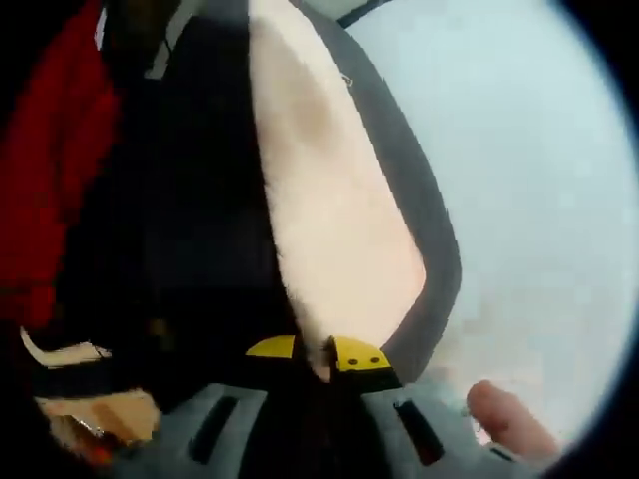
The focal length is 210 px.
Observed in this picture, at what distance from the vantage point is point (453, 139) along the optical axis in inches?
20.45

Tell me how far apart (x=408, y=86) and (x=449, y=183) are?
1.278 ft

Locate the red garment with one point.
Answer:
(55, 170)

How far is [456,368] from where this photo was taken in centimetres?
60.5

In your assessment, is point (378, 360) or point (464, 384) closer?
point (378, 360)

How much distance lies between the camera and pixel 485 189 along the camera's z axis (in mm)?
480

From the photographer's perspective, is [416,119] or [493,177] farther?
[416,119]

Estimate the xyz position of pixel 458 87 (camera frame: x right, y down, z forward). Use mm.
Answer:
(462, -501, 442)

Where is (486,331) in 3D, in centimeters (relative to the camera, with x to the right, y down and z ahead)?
(59.0, 32.6, 51.1)

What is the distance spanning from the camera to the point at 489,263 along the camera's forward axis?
50.4 cm

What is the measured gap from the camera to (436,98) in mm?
513

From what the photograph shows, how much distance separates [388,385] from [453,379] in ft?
3.132

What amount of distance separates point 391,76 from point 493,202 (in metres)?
0.588

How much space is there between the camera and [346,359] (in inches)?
3.30

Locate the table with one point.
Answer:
(539, 180)

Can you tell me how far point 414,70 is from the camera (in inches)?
20.79

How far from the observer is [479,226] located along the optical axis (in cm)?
51.7

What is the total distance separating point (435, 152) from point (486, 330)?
0.645 meters

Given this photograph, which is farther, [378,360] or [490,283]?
[490,283]
